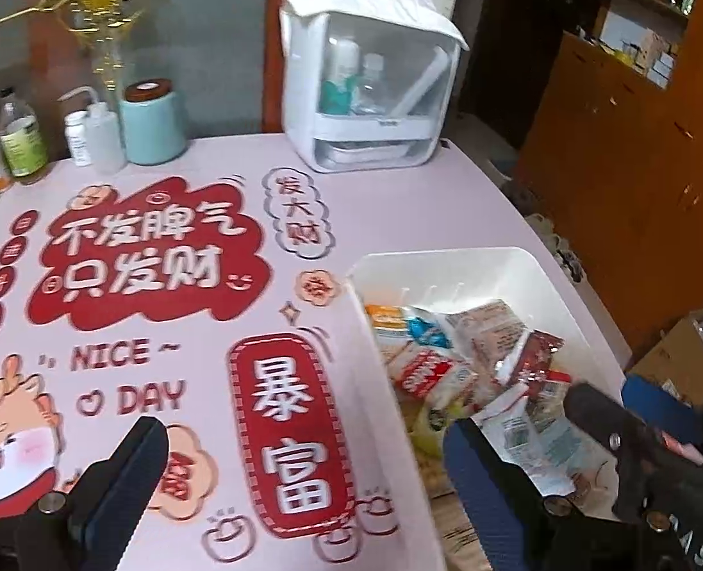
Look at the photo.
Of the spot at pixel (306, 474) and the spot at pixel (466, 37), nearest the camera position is the spot at pixel (306, 474).
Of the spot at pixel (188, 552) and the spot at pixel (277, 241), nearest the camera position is the spot at pixel (188, 552).
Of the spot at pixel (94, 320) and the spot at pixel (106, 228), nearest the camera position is the spot at pixel (94, 320).
